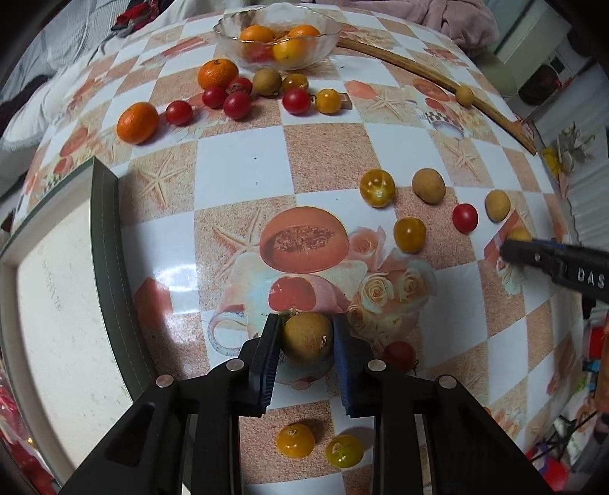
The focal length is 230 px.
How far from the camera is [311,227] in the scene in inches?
5.54

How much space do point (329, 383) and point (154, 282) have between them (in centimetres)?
12.2

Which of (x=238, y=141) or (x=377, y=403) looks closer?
(x=377, y=403)

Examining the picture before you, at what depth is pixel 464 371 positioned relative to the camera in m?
0.129

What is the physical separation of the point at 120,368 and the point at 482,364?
236mm

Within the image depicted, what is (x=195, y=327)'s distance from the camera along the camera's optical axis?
0.121 m

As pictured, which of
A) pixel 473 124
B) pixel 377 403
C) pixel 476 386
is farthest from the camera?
pixel 473 124

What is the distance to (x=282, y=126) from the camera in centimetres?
15.7

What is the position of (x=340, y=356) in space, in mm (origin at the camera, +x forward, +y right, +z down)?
(84, 13, 37)

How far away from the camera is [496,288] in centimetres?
14.5

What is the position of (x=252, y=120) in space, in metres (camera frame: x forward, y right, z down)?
(0.156, -0.042, -0.108)

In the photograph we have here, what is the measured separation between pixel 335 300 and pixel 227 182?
0.333ft

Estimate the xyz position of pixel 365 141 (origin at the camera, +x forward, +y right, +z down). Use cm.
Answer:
(16.0, 4.5, -9.1)

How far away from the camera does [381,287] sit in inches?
5.38

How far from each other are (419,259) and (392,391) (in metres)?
0.104

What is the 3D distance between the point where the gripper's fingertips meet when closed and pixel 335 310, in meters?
0.018

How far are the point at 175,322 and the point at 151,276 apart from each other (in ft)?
0.111

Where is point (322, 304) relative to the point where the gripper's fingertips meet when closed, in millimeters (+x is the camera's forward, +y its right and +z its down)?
(1, 9, -9)

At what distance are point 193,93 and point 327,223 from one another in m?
0.181

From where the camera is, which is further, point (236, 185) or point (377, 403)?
point (236, 185)

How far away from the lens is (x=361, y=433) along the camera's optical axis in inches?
4.54

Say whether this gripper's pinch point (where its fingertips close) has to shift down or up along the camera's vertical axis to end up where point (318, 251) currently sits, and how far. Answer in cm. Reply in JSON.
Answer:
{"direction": "up", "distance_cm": 4.0}

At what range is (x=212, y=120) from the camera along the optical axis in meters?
0.154

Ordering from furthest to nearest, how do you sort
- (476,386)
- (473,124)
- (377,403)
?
(473,124) → (476,386) → (377,403)

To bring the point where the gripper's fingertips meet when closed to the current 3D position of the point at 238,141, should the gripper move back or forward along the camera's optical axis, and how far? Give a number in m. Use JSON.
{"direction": "forward", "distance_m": 0.020}

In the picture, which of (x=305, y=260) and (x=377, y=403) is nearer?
(x=377, y=403)

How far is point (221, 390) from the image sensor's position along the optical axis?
0.199ft
